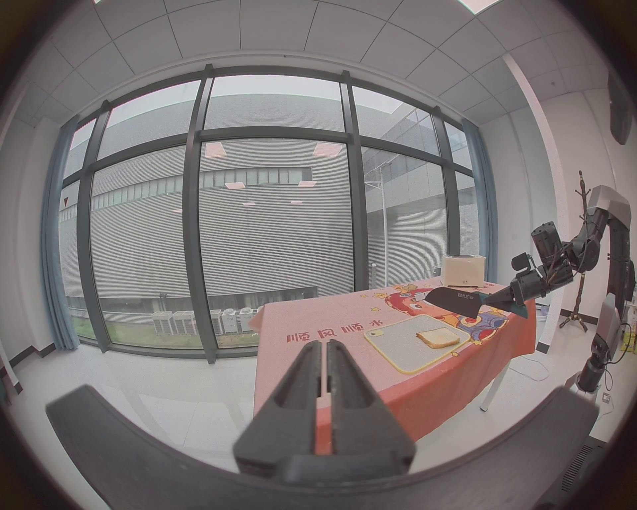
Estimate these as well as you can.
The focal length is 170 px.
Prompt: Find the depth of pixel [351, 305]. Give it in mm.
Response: Roughly 677 mm.

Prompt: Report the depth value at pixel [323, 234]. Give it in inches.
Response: I'd say 60.3 in.

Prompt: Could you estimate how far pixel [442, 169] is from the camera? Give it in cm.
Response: About 185.6 cm from the camera.

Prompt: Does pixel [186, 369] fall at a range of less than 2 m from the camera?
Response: yes

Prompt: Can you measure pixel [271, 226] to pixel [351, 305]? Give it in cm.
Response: About 99.3 cm apart.

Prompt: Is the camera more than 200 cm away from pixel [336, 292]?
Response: no

